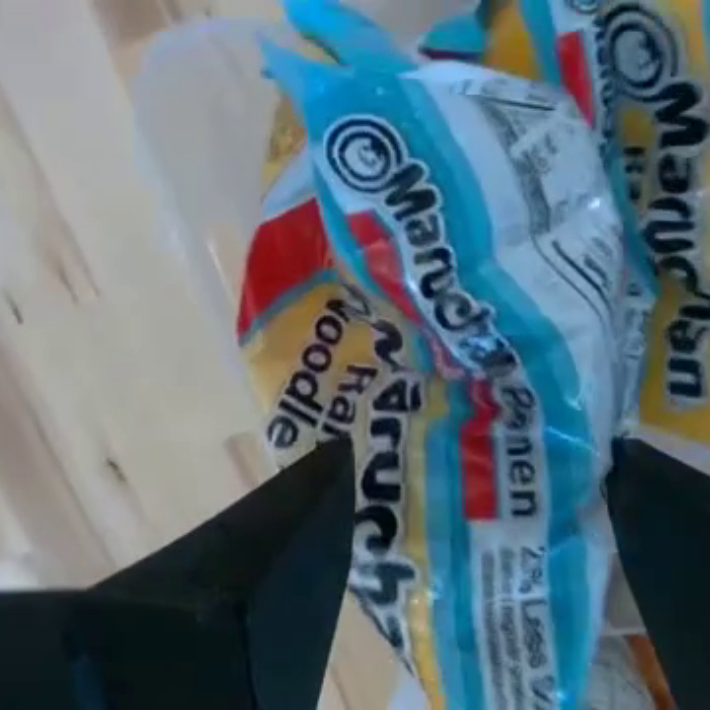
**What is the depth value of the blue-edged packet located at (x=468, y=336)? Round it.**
0.10 m

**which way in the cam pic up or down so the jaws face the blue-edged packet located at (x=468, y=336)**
Up

